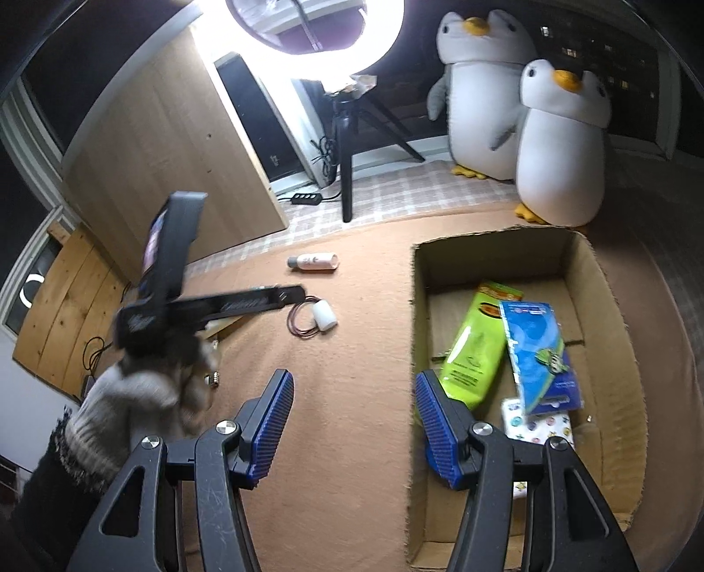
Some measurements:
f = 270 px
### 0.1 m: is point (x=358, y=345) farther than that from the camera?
yes

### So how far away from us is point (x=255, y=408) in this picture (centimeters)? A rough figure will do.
9

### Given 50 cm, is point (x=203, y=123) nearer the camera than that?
yes

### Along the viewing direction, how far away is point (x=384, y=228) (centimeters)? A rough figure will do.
36

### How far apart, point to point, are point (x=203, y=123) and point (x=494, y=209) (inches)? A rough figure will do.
18

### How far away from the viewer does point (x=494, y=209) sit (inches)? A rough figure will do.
12

